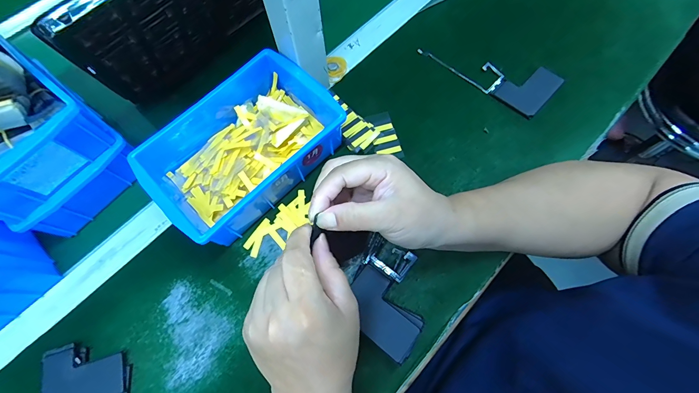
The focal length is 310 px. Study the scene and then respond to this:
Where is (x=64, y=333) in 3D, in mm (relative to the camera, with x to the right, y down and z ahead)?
(-297, 143, 319)

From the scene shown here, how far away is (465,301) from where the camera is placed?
0.315 meters

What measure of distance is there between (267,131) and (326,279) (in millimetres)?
216

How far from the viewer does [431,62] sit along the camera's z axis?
430 mm

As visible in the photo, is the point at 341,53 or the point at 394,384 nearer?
the point at 394,384

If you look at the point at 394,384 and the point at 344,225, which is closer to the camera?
the point at 344,225

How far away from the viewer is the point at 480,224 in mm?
250

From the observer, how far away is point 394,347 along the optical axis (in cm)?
28.5

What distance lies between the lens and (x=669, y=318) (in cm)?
20.5

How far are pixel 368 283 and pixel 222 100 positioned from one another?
27.7 centimetres

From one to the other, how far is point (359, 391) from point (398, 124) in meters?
0.295

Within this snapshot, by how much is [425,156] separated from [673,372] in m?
0.263

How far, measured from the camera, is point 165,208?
0.979 ft

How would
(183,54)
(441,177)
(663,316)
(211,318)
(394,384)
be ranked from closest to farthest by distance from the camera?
(663,316)
(394,384)
(211,318)
(441,177)
(183,54)

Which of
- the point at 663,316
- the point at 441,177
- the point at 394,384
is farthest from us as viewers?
the point at 441,177

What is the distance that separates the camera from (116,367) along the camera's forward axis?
0.298 meters

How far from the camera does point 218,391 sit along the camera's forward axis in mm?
295

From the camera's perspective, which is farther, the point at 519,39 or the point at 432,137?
the point at 519,39

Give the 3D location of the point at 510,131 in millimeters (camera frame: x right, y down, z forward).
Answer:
(198, -80, 386)

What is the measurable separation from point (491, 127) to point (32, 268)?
0.530m

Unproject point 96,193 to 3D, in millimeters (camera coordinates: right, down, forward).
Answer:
(-286, -3, 348)

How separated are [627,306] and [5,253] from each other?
53.6cm

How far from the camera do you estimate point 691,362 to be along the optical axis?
182 millimetres
